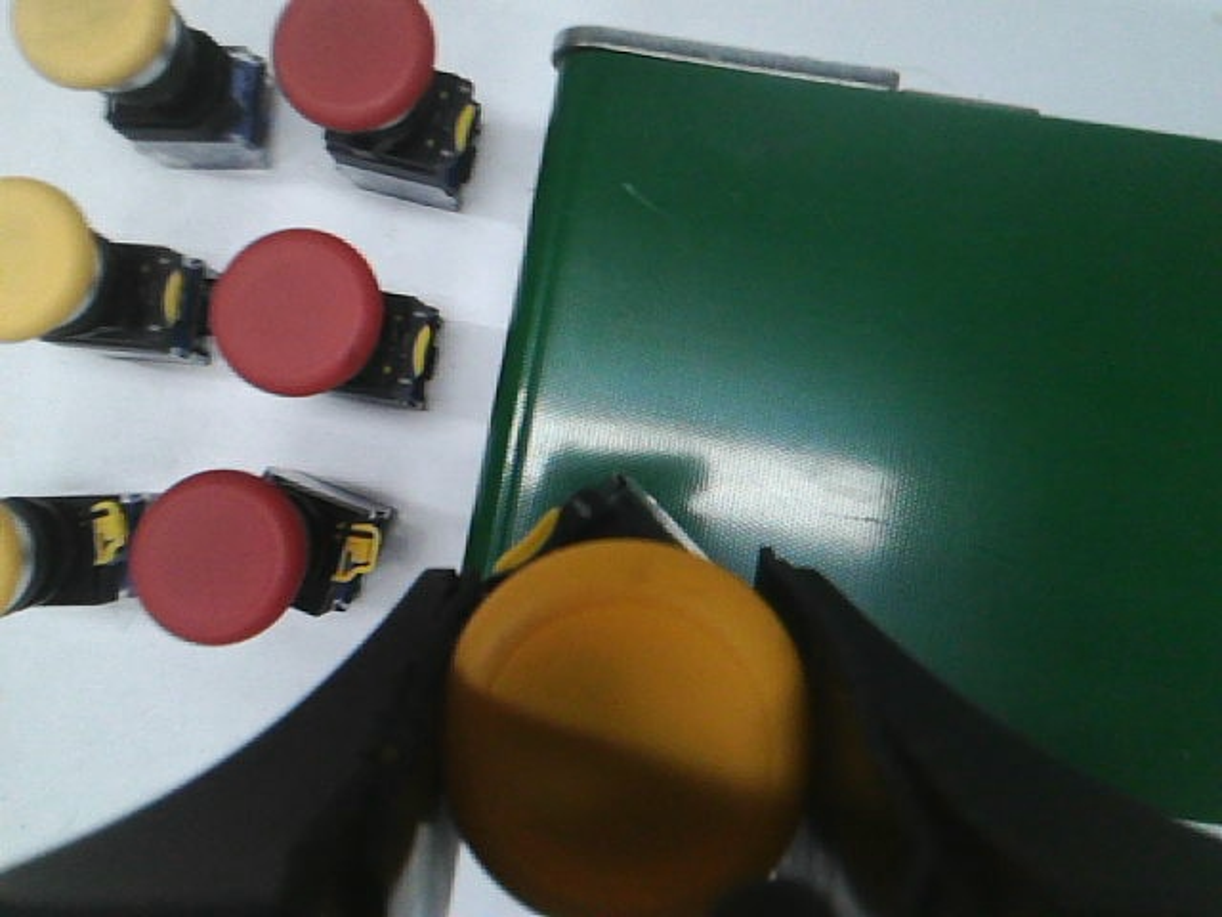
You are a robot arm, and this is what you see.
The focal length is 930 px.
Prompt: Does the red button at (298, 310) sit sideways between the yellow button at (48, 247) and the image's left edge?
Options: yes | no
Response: no

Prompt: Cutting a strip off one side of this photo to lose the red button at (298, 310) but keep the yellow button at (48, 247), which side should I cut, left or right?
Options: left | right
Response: right

